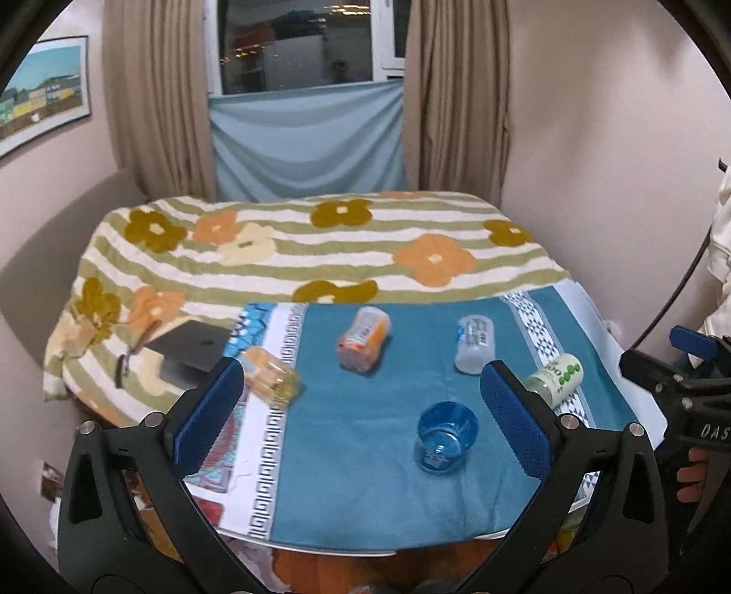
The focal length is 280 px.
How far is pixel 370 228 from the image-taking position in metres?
1.076

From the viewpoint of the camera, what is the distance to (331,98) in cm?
127.7

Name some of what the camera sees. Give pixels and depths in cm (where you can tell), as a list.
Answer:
- yellow jar (272, 377): 33.4 cm
- green-dotted jar (555, 379): 29.5 cm
- blue transparent cup (446, 437)
- orange bottle (363, 345): 37.6 cm
- floral blanket (320, 242): 102.4 cm
- white bottle (475, 350): 35.7 cm

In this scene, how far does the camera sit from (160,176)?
1.194 m

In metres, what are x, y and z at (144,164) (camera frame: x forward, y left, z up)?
(1.114, 1.222, 0.642)

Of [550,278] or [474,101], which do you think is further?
[474,101]

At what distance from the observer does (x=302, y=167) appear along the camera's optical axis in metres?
1.501

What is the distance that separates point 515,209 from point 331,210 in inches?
37.53

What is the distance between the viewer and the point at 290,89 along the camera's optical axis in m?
1.222

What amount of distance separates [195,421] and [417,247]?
96.5 cm

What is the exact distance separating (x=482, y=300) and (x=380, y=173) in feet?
4.126

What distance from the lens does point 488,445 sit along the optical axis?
0.295 m

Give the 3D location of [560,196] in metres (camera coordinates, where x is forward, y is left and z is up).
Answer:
(0.939, -0.827, 0.349)

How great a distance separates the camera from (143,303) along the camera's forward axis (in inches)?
29.82

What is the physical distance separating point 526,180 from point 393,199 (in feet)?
2.251

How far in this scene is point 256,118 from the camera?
4.194 feet

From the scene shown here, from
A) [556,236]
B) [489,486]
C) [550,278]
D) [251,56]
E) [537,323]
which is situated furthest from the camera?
[251,56]

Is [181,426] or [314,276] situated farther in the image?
[314,276]
